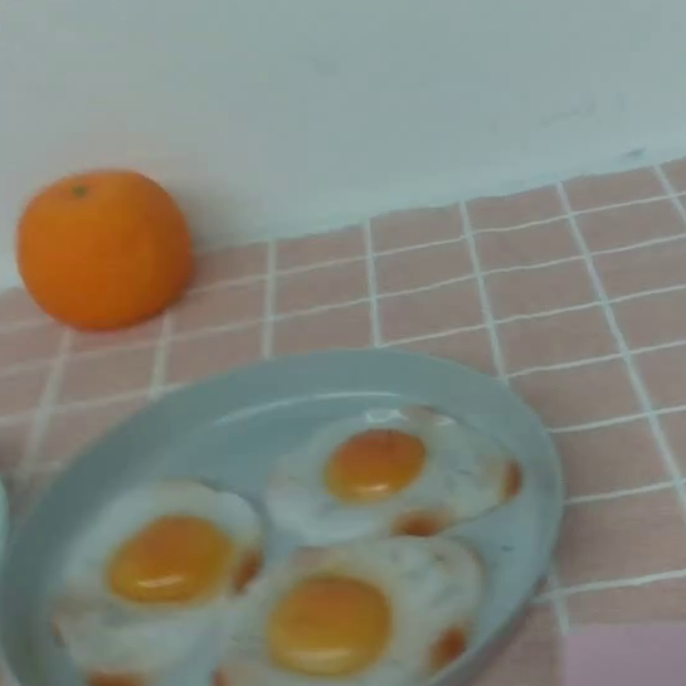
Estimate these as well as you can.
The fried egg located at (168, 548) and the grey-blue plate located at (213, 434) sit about 65 millimeters from each other.
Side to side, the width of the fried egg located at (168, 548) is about 78 millimeters.
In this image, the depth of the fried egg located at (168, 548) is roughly 379 millimeters.
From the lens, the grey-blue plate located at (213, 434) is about 432 millimeters away.
